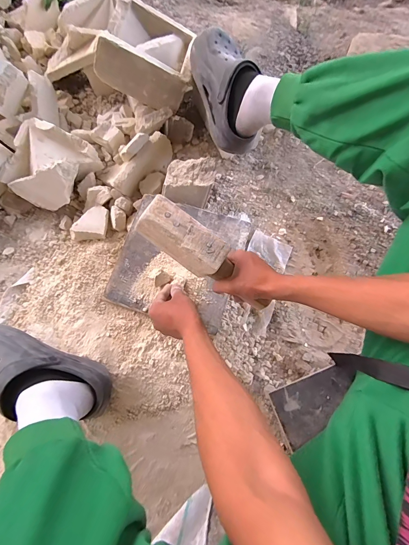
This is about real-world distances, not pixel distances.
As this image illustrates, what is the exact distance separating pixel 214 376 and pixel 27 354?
321 mm

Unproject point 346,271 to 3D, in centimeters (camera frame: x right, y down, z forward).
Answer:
(31.8, -0.2, 65.3)

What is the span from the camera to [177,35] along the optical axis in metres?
0.695

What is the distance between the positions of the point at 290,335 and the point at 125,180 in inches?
19.42

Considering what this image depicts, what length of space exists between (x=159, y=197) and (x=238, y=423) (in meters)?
0.304

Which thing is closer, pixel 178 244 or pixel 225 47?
pixel 178 244

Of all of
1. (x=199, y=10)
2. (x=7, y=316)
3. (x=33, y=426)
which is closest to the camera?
(x=33, y=426)

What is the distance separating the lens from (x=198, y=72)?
2.004 feet

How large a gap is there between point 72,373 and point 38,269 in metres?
0.282

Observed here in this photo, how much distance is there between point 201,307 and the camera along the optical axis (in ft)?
1.895

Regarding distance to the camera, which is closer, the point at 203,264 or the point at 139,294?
the point at 203,264

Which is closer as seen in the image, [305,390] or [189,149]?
[305,390]

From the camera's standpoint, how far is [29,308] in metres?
0.598

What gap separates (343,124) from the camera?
0.424 metres

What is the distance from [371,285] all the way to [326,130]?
25.5cm

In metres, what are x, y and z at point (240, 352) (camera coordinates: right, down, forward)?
(0.075, 0.166, 0.612)

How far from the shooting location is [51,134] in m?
0.635

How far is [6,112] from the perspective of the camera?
0.656 metres

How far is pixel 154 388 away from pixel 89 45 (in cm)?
82.0

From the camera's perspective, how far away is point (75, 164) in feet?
2.114

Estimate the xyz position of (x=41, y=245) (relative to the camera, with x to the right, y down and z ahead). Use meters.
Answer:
(-0.371, -0.063, 0.668)

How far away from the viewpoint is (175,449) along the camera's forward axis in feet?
1.841

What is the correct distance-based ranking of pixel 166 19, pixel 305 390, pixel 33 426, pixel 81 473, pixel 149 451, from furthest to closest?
pixel 166 19 > pixel 149 451 > pixel 305 390 > pixel 33 426 > pixel 81 473
